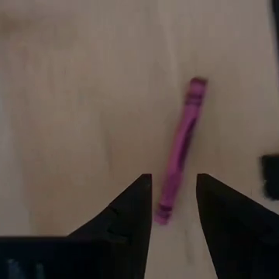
**Question:** how much sideways and how much vertical for the gripper to target the magenta crayon at (x=180, y=147)
In centimetres, please. Return JSON. Positive means right and up.
**Answer:** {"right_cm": 0.4, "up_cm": 0.5}

**Question:** how far forward along the approach axis is the magenta crayon at (x=180, y=147) relative to the finger tips
In centimetres, please. Return JSON.
**Answer:** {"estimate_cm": 3.3}

